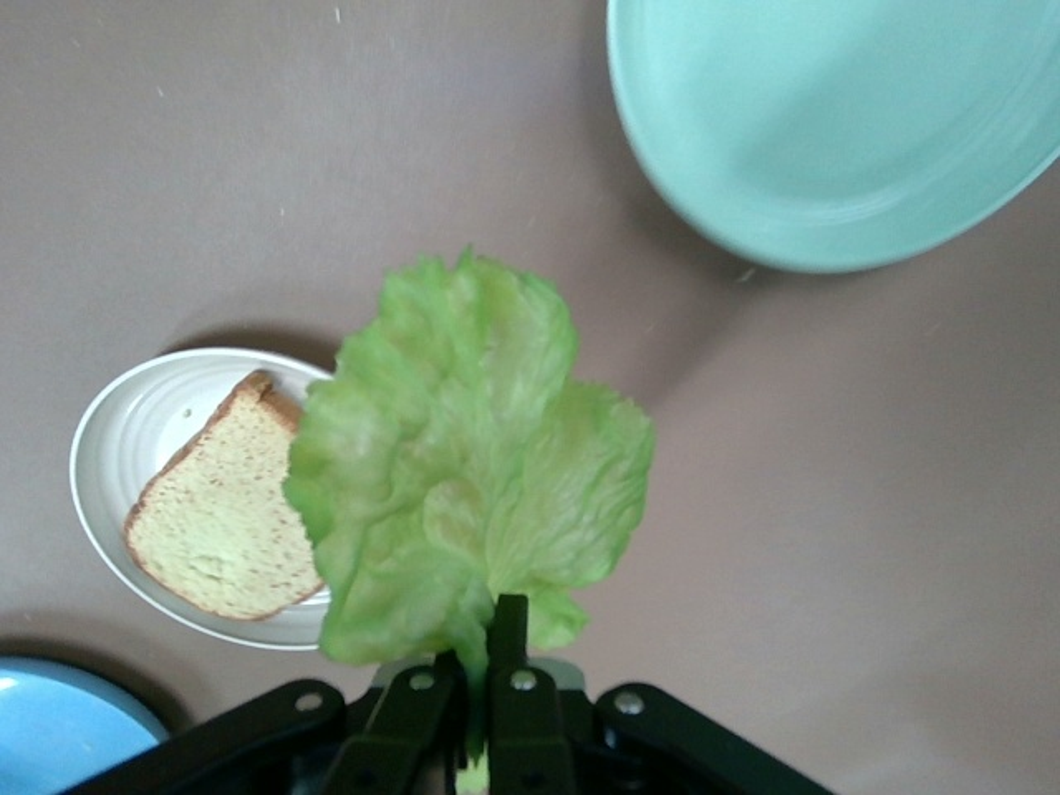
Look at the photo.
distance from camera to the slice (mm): 348
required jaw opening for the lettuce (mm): 83
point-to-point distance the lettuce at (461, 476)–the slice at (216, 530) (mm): 266
